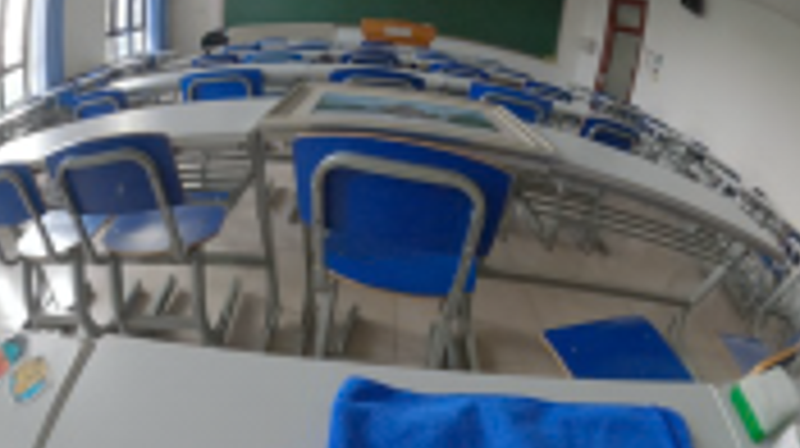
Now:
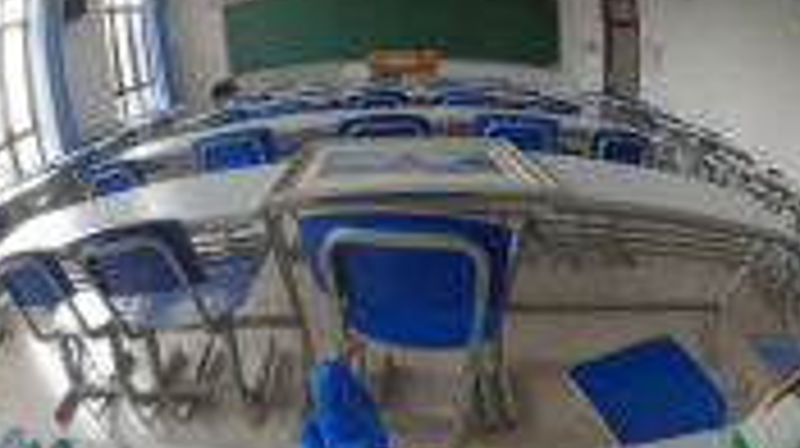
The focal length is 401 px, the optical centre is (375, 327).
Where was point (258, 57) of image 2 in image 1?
[253, 11]
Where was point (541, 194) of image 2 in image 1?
[537, 154]
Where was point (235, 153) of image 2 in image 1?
[223, 89]
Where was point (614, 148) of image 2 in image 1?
[605, 136]
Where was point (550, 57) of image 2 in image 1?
[547, 48]
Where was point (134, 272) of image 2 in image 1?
[111, 188]
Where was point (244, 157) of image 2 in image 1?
[232, 94]
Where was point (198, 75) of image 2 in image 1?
[191, 23]
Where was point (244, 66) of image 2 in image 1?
[237, 19]
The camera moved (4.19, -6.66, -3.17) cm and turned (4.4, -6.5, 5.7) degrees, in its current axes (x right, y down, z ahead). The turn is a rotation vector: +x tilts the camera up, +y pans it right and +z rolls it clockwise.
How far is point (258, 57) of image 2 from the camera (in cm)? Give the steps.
Same point in image 1: (253, 11)
Lens distortion: too large to triangulate
Depth ≈ 506.3 cm
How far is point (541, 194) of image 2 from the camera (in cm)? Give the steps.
Same point in image 1: (537, 154)
Lens distortion: too large to triangulate
Depth ≈ 76.9 cm
